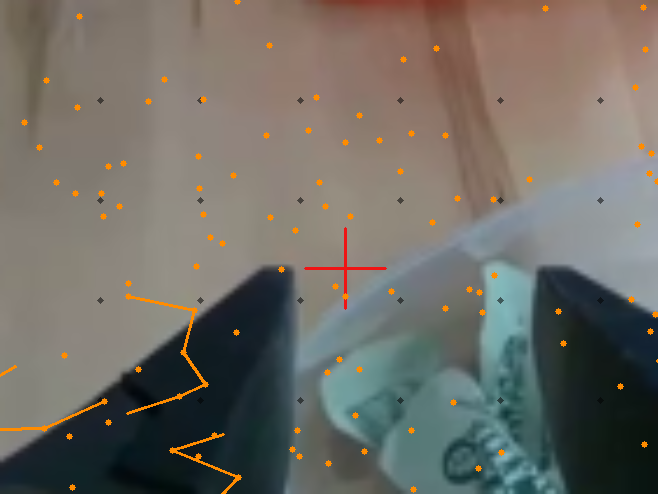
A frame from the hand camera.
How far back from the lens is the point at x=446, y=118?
0.234 m

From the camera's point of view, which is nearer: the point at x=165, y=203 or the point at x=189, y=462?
the point at x=189, y=462

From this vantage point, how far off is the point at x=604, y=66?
0.248 m

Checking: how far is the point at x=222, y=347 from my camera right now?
0.083 m

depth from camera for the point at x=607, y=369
0.087 m

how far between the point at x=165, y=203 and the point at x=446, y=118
0.076 m

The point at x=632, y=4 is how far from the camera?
0.257 m

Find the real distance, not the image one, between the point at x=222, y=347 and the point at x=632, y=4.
0.217 m

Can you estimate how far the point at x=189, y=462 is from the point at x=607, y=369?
0.044 m

